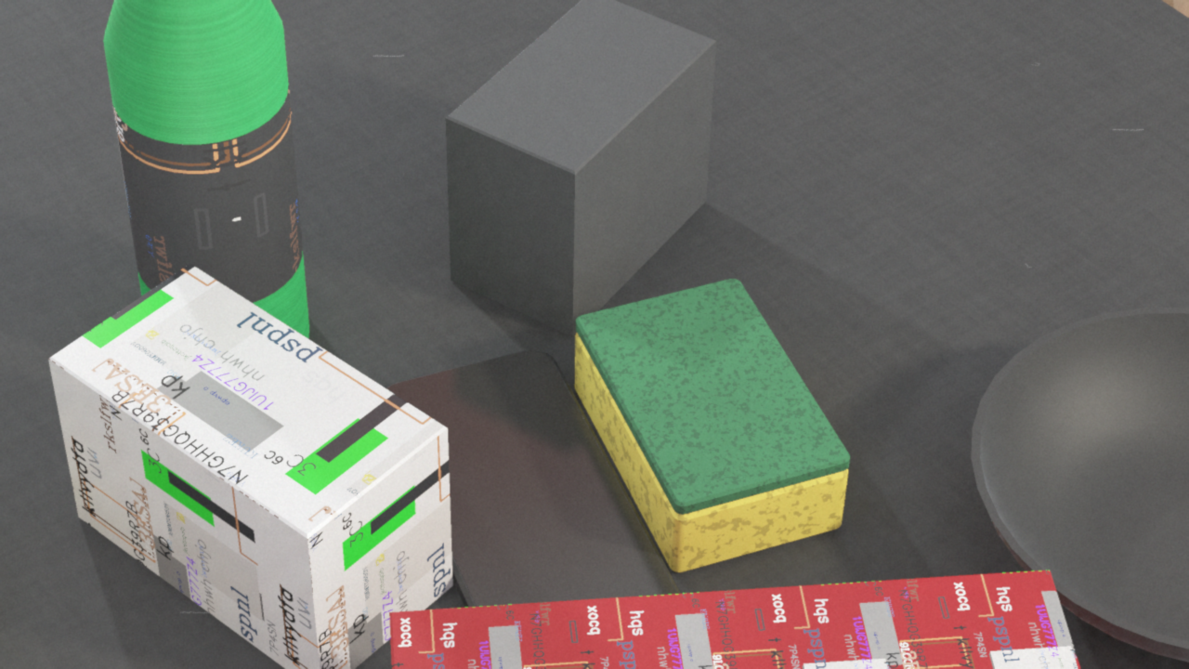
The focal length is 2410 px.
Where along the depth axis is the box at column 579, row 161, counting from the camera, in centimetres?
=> 85.7 cm
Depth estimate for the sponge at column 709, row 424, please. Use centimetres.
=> 82.5 cm
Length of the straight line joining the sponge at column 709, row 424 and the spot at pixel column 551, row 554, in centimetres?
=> 7.0 cm
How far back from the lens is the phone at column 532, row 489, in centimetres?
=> 83.9 cm
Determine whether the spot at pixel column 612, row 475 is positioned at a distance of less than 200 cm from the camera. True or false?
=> true
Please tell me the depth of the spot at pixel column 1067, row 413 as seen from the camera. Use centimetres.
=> 85.9 cm
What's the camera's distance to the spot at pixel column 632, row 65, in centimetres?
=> 89.8 cm
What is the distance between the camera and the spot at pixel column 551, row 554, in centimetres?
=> 81.7 cm
